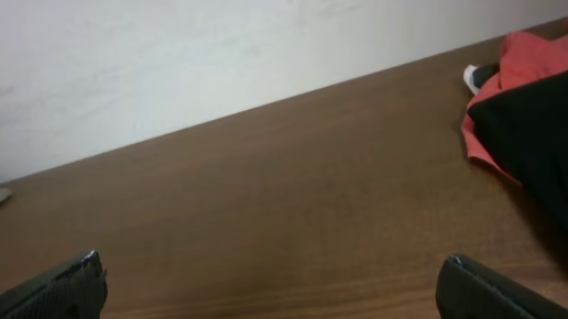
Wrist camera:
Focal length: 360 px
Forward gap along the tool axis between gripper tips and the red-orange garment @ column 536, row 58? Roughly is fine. 33 centimeters
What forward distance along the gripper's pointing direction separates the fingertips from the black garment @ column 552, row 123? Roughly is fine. 22 centimeters
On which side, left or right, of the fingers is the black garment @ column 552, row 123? Right
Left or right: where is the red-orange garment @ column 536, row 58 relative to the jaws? Right
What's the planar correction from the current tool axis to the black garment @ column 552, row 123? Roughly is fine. 24 centimeters right; 4 centimeters down
